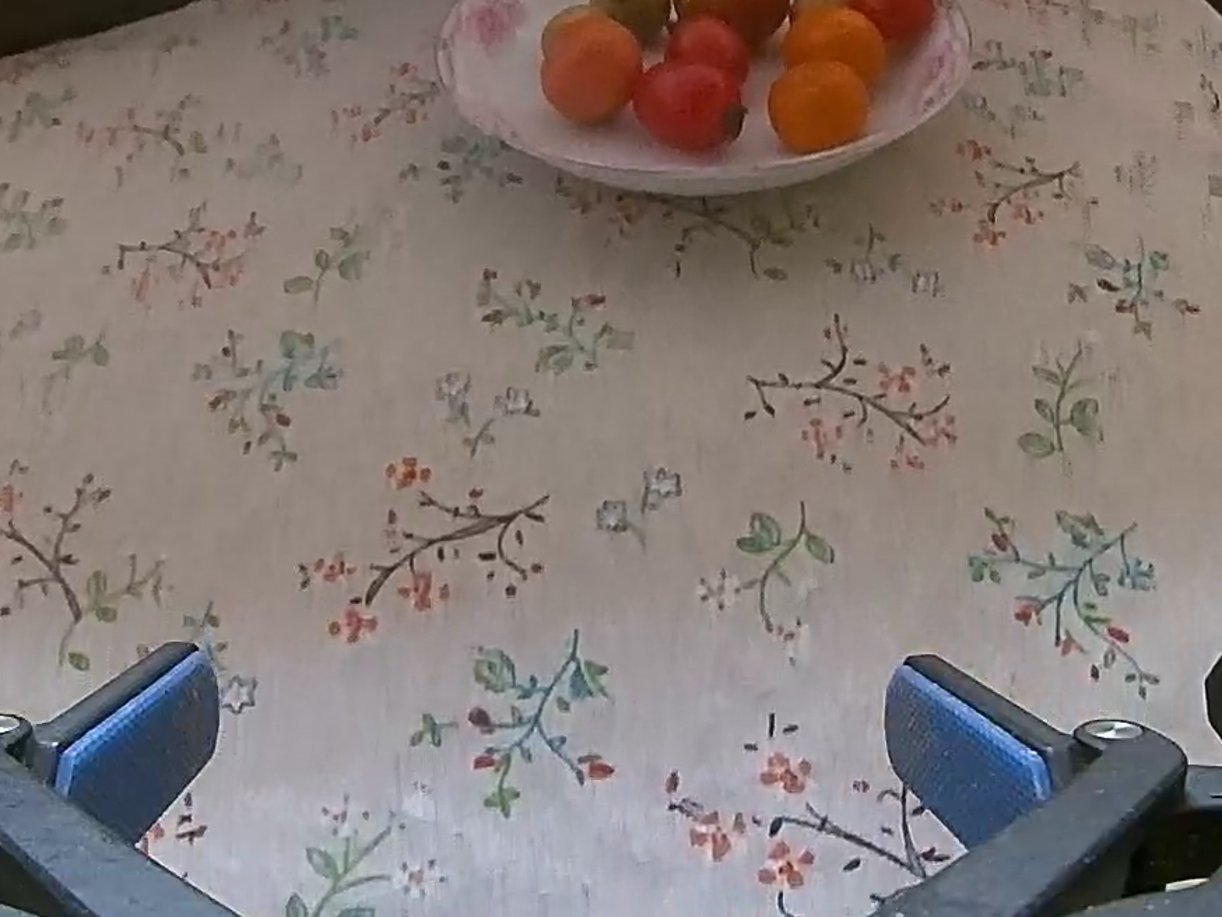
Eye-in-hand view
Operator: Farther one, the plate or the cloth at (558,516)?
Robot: plate
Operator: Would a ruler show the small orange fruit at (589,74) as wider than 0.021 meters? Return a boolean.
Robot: true
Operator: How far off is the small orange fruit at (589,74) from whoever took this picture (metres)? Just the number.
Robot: 0.325
